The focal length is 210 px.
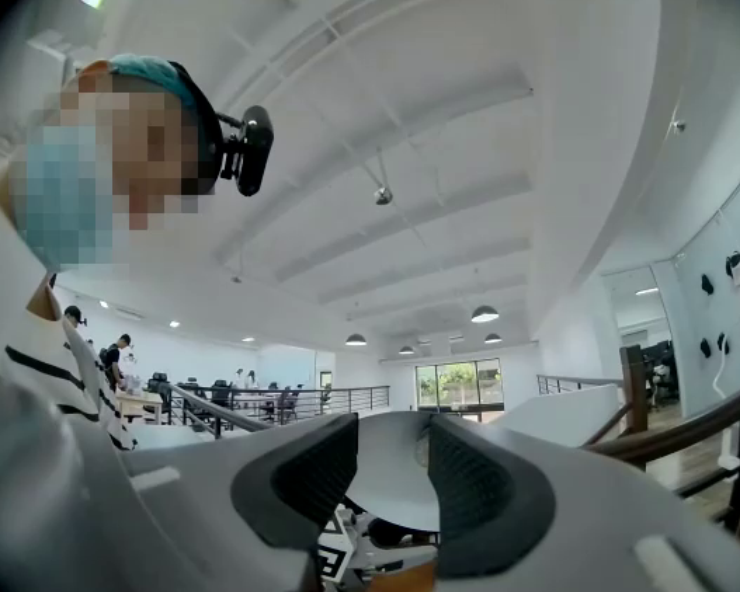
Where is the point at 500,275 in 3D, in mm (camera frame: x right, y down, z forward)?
(3229, -555, 4702)

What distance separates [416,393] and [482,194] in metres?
5.758

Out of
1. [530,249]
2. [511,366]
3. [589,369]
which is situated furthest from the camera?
[511,366]

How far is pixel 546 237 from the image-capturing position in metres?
2.726

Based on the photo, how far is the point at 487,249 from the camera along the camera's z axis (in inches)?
161.05

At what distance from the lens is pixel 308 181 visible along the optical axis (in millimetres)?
2856

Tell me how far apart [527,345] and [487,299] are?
2.103m

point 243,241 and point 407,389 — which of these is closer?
point 243,241

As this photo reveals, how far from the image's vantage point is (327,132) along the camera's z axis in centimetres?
218.4

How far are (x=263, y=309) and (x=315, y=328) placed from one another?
156.9cm

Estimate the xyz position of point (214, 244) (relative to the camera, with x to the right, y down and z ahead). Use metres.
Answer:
(-3.247, -1.096, 3.944)

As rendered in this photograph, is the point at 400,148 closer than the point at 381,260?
Yes

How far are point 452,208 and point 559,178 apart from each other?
172.4 cm

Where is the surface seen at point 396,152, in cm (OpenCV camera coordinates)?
(30.0, -182.8, 242.1)

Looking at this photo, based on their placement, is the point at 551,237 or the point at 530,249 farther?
the point at 530,249

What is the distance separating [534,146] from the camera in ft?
6.574

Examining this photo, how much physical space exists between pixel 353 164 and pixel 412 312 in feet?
14.302

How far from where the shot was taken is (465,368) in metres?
5.986

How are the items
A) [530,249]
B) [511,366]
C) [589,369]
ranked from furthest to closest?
[511,366] > [530,249] > [589,369]

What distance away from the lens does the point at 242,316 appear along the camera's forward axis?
4992 mm

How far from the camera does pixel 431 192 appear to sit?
303.5 cm

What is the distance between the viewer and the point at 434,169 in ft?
8.640

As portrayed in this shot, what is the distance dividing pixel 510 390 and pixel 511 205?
17.605 feet
